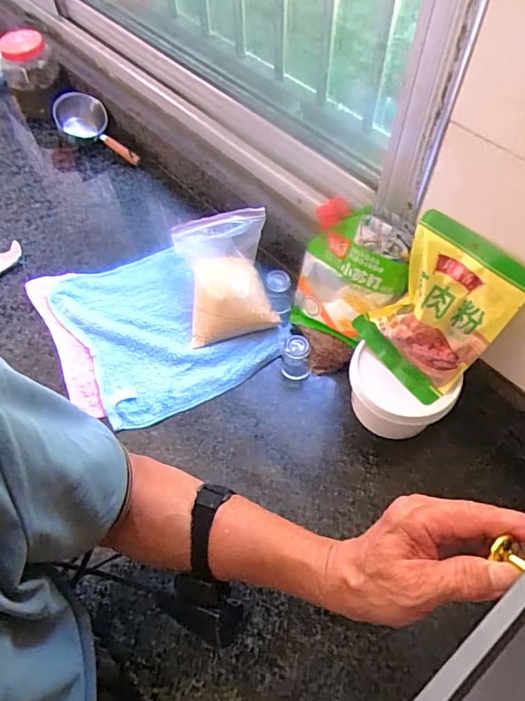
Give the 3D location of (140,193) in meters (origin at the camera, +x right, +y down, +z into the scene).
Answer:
(-0.223, -0.288, 0.878)

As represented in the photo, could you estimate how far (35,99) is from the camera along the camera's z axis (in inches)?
38.45

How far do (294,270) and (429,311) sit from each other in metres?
0.29

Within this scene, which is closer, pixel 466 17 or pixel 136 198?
pixel 466 17

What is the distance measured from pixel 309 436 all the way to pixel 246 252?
0.29m

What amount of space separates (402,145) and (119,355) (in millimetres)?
463

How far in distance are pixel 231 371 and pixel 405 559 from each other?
41.4 cm

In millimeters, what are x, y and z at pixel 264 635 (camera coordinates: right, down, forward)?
(2, 308, 519)

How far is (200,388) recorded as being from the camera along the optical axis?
66.3 cm

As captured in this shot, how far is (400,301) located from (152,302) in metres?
0.37

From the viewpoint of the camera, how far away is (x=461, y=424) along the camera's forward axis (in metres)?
0.63

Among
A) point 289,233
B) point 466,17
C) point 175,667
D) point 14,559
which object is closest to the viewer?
point 14,559

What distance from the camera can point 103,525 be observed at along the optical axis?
0.35 metres

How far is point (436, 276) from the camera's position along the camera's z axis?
1.713ft

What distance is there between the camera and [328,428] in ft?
2.09

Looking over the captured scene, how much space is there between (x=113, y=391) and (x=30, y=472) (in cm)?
40.3

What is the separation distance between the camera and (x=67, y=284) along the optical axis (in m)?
0.76

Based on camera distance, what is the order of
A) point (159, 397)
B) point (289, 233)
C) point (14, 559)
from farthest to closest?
point (289, 233) → point (159, 397) → point (14, 559)

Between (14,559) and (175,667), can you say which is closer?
(14,559)

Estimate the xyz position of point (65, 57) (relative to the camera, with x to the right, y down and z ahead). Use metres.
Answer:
(-0.410, -0.607, 0.995)

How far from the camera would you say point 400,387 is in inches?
22.25

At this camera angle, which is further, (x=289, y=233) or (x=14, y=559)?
(x=289, y=233)

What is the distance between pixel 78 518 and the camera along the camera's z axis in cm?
32.4
